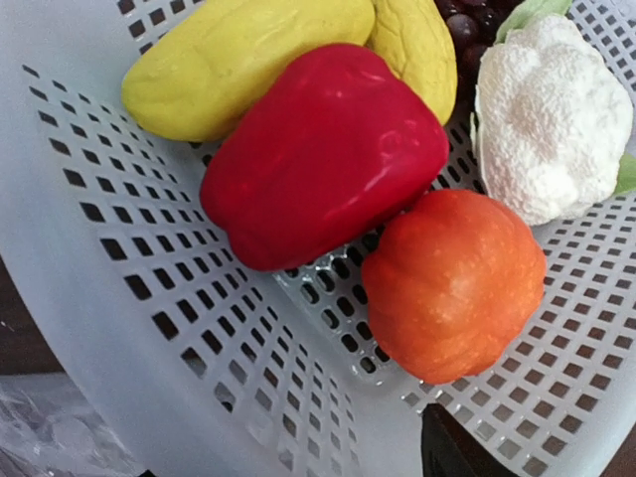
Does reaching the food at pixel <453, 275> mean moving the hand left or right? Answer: right
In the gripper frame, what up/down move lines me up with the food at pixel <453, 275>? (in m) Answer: up 0.037
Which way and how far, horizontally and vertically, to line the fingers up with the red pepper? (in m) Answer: right 0.003, up 0.074
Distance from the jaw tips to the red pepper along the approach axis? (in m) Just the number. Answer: 0.044
